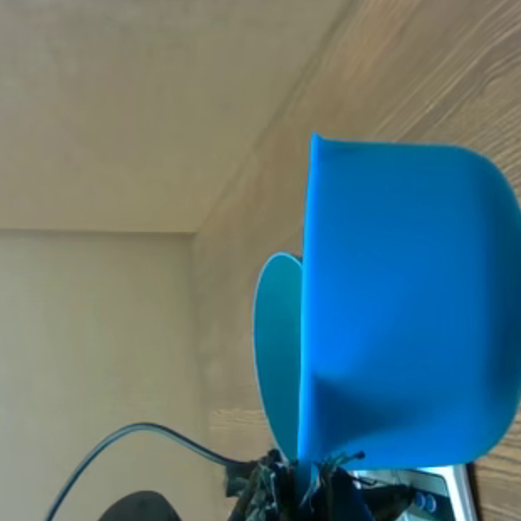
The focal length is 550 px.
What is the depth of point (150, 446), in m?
1.12
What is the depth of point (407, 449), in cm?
9.8
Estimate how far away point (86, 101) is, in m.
0.61
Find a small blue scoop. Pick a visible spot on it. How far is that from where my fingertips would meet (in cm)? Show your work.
Where the fingertips would meet: pixel (315, 493), depth ≈ 9.5 cm
Small blue scoop: pixel (415, 252), depth ≈ 9.4 cm
Ahead = object depth − fingertip depth = 9.4 − 9.5 = -0.1 cm
Right of the fingertips ≈ 1.7 cm
Down from the fingertips ≈ -4.2 cm
Distance = √(ahead² + right² + down²) = √((-0.1)² + 1.7² + (-4.2)²) = 4.5 cm
